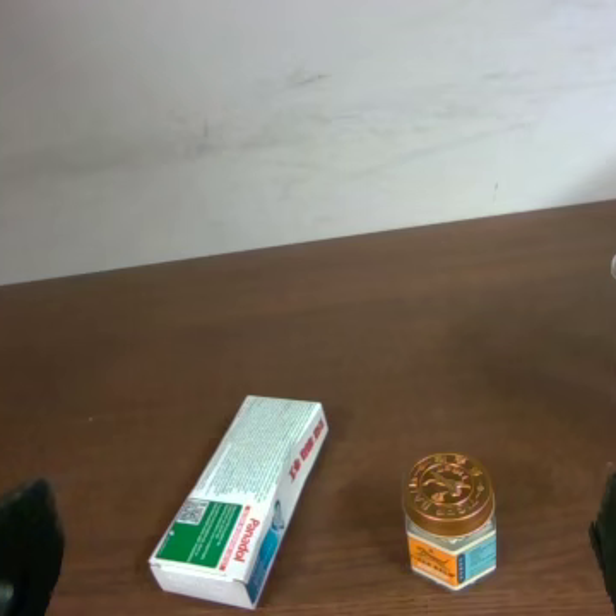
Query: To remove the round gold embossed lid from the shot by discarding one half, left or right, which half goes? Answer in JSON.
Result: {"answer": "right"}
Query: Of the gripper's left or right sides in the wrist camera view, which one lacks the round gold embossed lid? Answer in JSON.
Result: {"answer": "left"}
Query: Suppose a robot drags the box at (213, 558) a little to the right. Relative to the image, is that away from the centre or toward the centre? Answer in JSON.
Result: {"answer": "toward the centre"}
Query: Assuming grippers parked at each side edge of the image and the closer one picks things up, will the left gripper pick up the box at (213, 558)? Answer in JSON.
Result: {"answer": "yes"}
